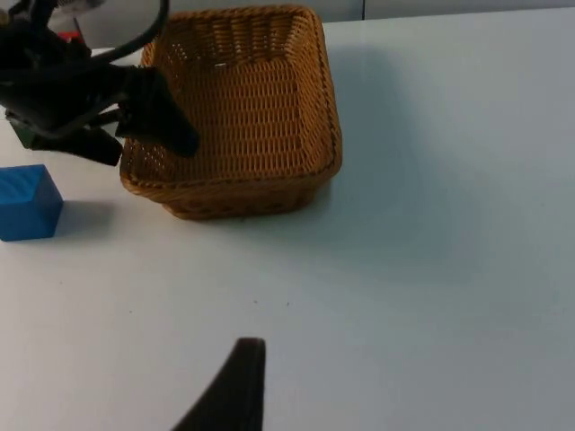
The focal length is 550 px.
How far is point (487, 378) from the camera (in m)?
0.404
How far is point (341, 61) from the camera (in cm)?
68.4
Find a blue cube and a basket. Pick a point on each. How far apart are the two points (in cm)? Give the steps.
Blue cube: at (27, 202), depth ≈ 48.6 cm
Basket: at (243, 192), depth ≈ 46.6 cm
Gap in the image plane ≈ 19.2 cm
Depth gap = 48.6 - 46.6 = 2.0 cm
Straight-line distance = sqrt(gap in the image plane^2 + depth gap^2) = sqrt(19.2^2 + 2.0^2) = 19.3 cm
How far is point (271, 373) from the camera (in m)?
0.417
